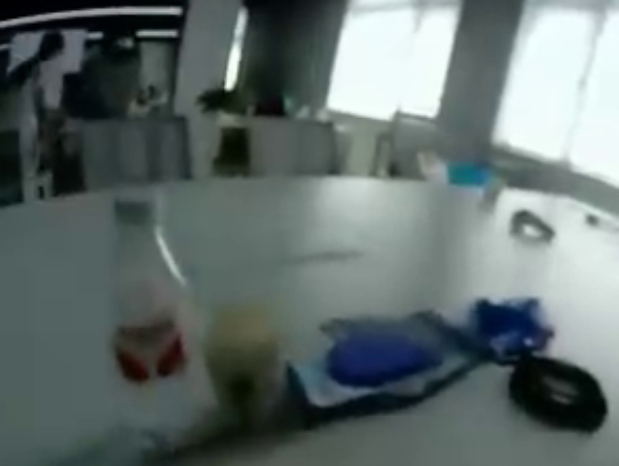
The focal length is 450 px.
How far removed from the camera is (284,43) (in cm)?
520.6

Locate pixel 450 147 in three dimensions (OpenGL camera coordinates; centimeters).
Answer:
(102.9, 67.7, -325.1)

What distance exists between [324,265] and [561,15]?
2782 millimetres

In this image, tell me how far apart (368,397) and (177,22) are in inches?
243.37

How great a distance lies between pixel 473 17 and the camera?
300.0 centimetres

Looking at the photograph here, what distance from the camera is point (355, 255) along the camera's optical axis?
2.359 ft

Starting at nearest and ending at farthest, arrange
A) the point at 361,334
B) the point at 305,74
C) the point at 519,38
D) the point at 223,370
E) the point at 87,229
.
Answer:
the point at 223,370 < the point at 361,334 < the point at 87,229 < the point at 519,38 < the point at 305,74

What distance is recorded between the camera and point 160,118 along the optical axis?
1.568m

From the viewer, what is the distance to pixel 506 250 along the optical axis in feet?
2.800

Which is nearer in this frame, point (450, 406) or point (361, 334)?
point (450, 406)

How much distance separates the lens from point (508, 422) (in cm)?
33.7

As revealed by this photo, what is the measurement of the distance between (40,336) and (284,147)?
1495 millimetres

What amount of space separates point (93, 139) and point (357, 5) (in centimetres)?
362.4

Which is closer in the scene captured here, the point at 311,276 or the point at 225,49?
the point at 311,276

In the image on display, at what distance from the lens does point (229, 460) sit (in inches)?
11.21

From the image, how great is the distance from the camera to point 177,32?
5.385 metres

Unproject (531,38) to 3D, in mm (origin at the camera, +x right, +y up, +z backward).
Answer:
(1388, 1422, -2589)

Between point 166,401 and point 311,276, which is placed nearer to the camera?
point 166,401

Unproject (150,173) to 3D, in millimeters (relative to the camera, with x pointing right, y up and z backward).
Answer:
(-586, 240, -1559)

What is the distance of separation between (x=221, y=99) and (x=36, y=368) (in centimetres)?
357.1

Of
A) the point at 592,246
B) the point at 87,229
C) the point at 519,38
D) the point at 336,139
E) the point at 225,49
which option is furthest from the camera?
the point at 225,49

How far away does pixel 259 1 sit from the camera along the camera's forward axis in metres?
5.453

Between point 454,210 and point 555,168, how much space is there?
1800mm
